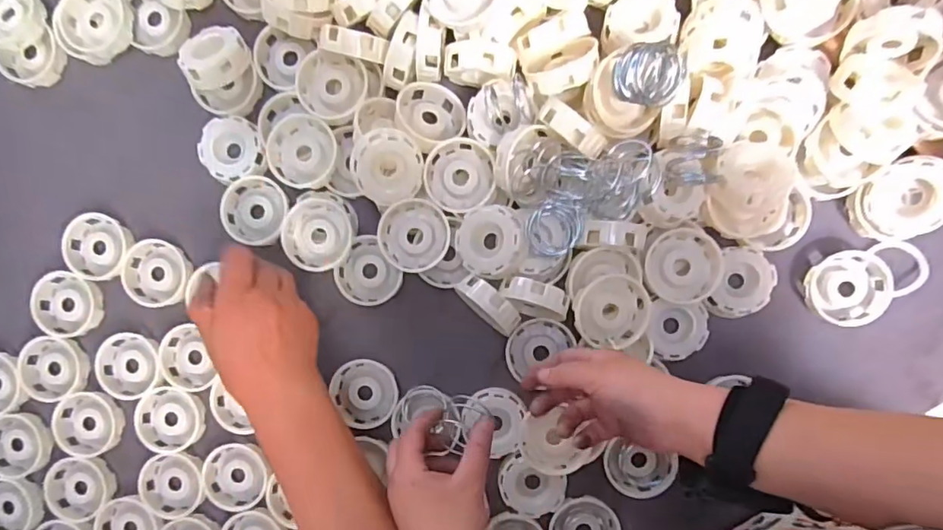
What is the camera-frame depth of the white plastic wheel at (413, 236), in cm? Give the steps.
Edges: (413, 198), (413, 274)
Real span parallel to the image plane ≈ 6.6 cm
Apparent span = 274 - 198 = 76 px
Focal length ≈ 550 px
Depth = focal length × real span / apparent span = 550 × 6.6 / 76 = 47.8 cm
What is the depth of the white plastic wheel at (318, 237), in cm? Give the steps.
Edges: (318, 192), (318, 273)
Real span parallel to the image plane ≈ 7.2 cm
Apparent span = 273 - 192 = 81 px
Depth = focal length × real span / apparent span = 550 × 7.2 / 81 = 48.9 cm
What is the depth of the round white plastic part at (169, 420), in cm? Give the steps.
Edges: (133, 419), (205, 419)
Real span parallel to the image plane ≈ 6.8 cm
Apparent span = 205 - 133 = 72 px
Depth = focal length × real span / apparent span = 550 × 6.8 / 72 = 51.9 cm
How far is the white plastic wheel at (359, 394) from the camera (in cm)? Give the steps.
Edges: (364, 359), (364, 430)
Real span parallel to the image plane ≈ 6.5 cm
Apparent span = 430 - 359 = 71 px
Depth = focal length × real span / apparent span = 550 × 6.5 / 71 = 50.4 cm
